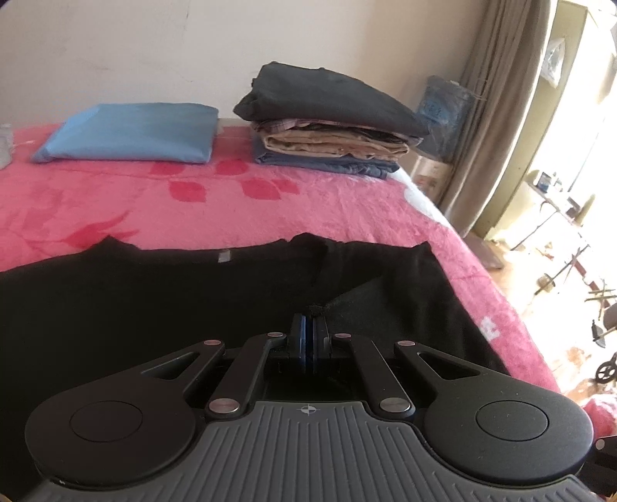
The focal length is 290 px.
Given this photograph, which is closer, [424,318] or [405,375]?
[405,375]

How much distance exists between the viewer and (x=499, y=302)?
0.287 metres

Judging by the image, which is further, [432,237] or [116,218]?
[432,237]

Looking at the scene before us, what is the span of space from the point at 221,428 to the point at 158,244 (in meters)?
0.225

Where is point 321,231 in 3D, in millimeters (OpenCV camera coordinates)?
(12, -24, 307)

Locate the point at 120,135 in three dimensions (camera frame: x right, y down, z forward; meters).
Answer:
(-0.280, -0.177, 0.336)

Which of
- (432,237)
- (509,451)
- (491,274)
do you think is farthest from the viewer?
(491,274)

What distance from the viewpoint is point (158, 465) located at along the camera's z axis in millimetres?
38

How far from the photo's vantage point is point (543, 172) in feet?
3.925

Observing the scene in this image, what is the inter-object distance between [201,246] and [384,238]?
0.197m

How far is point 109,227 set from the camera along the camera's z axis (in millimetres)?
233

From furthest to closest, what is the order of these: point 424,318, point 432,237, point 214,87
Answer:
1. point 214,87
2. point 432,237
3. point 424,318

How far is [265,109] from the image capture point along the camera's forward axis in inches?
13.06

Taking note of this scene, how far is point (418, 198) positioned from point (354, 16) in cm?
109.5

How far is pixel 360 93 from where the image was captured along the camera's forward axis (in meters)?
0.415

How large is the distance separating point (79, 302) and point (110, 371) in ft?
0.208

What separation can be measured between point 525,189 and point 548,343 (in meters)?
0.861

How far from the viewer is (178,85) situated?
3.233ft

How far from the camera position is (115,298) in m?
0.176

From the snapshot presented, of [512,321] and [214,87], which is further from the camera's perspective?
[214,87]

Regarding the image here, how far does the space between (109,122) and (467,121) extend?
1.407 m

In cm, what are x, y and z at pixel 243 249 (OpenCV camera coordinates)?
(-5.8, -0.5, 25.5)

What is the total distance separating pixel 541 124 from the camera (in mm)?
1049
